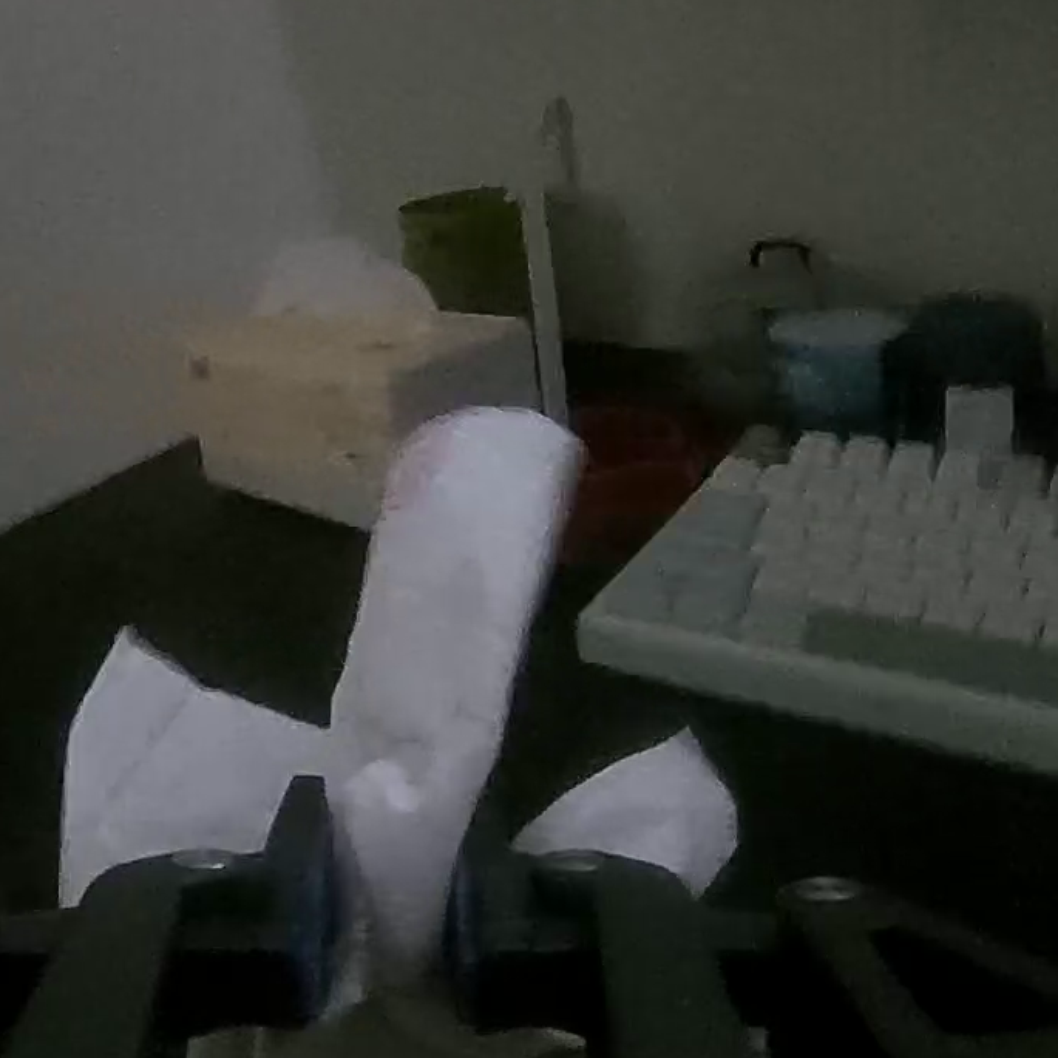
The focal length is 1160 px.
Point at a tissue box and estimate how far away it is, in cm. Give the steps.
Pixel: (298, 411)
Edges: (360, 319), (362, 526)
Size in the image = sqrt((362 - 360)^2 + (526 - 319)^2) = 207 px
Actual size ≈ 8.9 cm
Distance = focal length * actual size / size in the image = 1160 * 8.9 / 207 = 49.9 cm
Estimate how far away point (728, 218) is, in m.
0.620
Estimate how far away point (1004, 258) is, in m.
0.516
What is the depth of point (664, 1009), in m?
0.070
